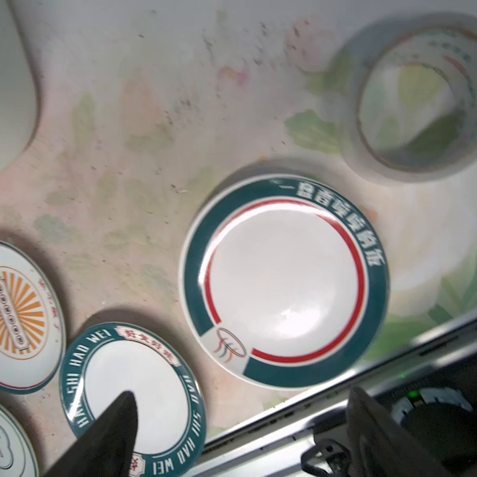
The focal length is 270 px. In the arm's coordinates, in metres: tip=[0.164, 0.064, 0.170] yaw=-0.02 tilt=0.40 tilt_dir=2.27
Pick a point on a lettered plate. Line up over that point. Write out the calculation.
Lettered plate: at (283, 270)
Where the gripper would land: (281, 276)
Gap right in the image ≈ 0.002 m
Gap up in the image ≈ 0.005 m
Image right, in the arm's axes = (cos(yaw), sin(yaw)) = (cos(-0.02), sin(-0.02)) = (1.000, -0.020)
Image up, in the arm's axes = (-sin(yaw), cos(yaw)) = (0.020, 1.000)
Move = gap right × image right + gap up × image up = 0.002 × (1.000, -0.020) + 0.005 × (0.020, 1.000) = (0.002, 0.005) m
Target = tip + move = (0.164, 0.064) + (0.002, 0.005) = (0.166, 0.069) m
Length of the move = √(0.002² + 0.005²) = 0.005 m
Lined up already (within 0.02 m)? 0.005 < 0.02, so yes
